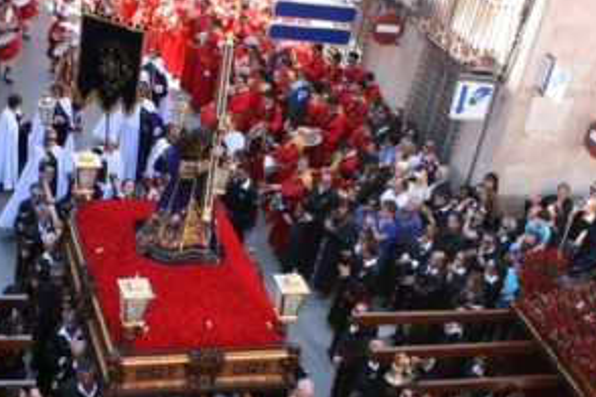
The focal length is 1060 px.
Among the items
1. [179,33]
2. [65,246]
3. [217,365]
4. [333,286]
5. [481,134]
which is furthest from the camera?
[179,33]

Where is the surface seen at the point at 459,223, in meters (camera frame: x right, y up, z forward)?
(2.25, -0.36, 15.00)

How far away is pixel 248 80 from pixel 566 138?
18.2ft

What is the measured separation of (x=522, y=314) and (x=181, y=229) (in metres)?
4.14

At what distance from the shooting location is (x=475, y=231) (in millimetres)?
15084

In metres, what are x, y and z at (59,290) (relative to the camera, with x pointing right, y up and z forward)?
(-2.67, -1.03, 11.69)

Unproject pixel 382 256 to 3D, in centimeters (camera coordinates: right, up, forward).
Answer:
(116, -81, 1472)

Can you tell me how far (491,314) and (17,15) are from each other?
12383 mm

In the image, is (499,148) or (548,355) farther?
(499,148)

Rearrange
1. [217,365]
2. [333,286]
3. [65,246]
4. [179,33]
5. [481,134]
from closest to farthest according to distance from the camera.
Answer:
1. [217,365]
2. [65,246]
3. [333,286]
4. [481,134]
5. [179,33]

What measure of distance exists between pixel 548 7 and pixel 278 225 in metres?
5.29

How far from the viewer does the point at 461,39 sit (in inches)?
720

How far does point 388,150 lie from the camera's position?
1807 centimetres

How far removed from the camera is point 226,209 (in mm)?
15505

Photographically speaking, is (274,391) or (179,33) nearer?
(274,391)

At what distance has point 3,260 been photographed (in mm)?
14366

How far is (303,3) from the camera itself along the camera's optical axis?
16.6 m

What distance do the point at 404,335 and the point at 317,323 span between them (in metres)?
2.07

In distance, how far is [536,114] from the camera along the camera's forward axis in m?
17.4

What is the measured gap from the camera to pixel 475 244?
48.1ft

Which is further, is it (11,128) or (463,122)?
(463,122)

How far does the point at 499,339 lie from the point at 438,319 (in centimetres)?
107

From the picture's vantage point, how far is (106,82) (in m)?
12.5
